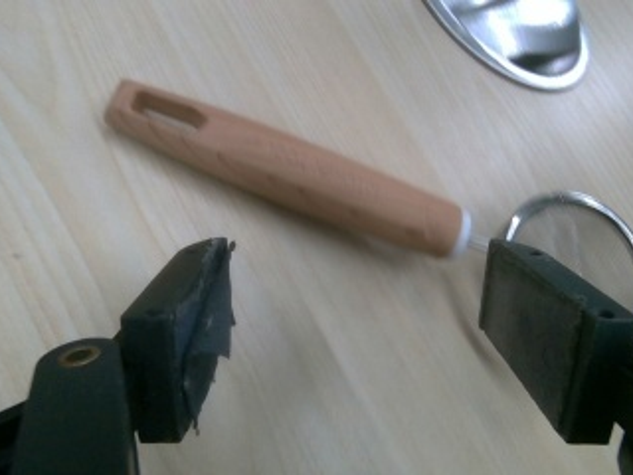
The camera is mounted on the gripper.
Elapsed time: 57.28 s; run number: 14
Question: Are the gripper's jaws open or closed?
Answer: They are open.

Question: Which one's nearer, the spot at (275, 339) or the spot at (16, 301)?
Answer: The spot at (16, 301)

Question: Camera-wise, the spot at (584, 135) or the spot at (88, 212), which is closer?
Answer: The spot at (88, 212)

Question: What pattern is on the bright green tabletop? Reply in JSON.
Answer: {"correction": "The tabletop is not bright green; it is a pale, light wood colour.", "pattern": "wood grain"}

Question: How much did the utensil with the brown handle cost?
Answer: I can't tell its price from the photo.

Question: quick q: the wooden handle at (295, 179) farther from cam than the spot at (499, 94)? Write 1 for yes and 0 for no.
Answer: 0

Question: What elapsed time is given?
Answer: 57.28 s

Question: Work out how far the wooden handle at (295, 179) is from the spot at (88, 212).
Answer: 65 mm

